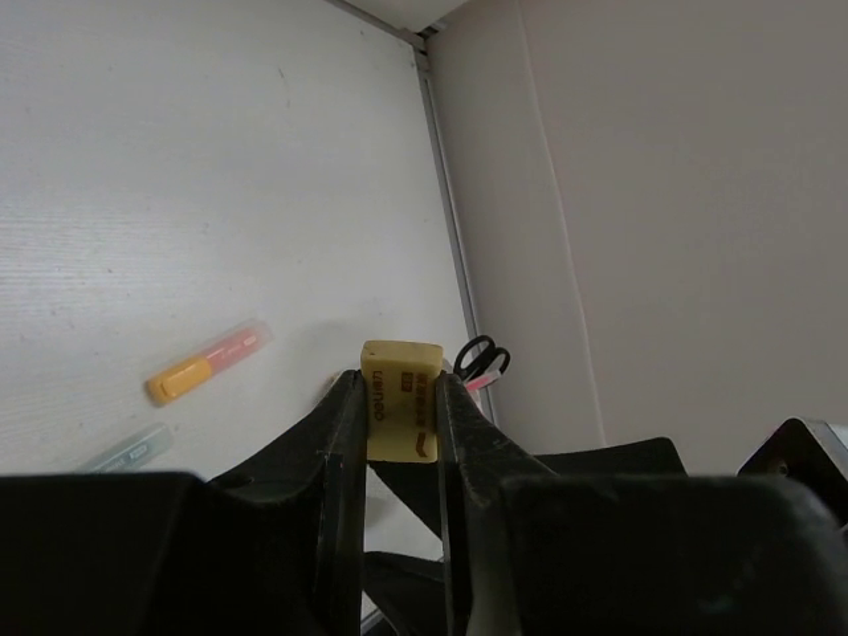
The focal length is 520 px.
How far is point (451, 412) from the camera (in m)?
0.108
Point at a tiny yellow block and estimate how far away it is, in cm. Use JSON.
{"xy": [402, 398], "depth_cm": 13.9}
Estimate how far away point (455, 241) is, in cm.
77.8
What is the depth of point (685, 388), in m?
0.661
